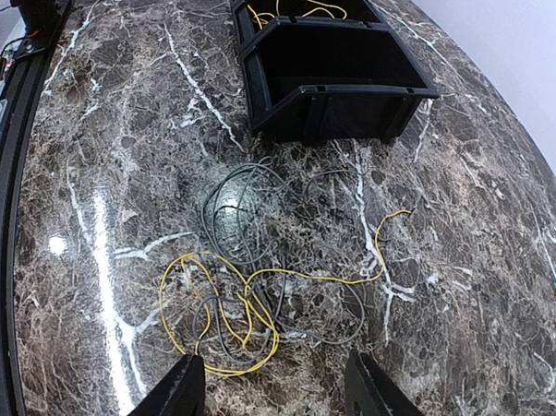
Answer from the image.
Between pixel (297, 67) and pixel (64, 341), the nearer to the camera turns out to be pixel (64, 341).
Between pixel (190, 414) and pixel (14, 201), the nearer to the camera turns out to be pixel (190, 414).
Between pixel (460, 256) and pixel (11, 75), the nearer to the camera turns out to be pixel (460, 256).
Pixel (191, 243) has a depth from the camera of 26 cm.
